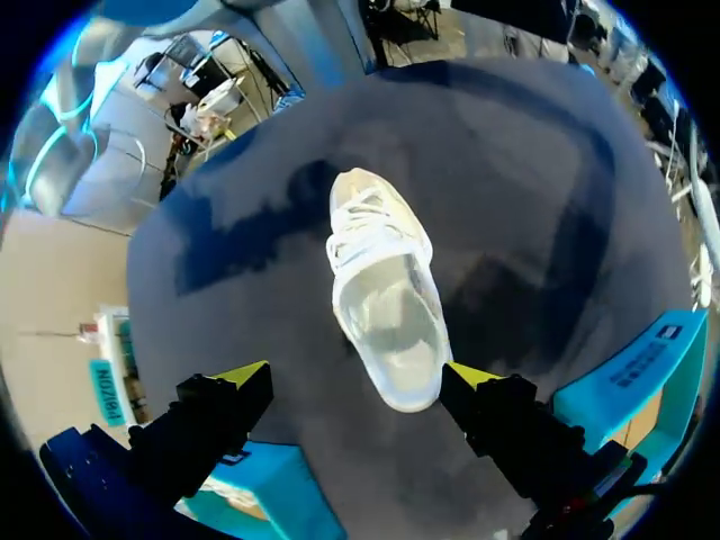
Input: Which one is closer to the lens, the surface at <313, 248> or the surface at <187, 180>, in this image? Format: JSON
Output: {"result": "surface at <313, 248>"}
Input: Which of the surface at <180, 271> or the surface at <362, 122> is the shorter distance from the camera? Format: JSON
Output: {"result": "surface at <362, 122>"}
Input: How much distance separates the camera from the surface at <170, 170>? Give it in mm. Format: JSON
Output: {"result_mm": 1734}
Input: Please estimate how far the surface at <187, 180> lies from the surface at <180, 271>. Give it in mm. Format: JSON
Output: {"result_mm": 248}
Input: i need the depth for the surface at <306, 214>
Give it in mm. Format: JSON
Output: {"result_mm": 352}
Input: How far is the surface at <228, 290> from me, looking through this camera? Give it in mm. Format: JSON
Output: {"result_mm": 383}
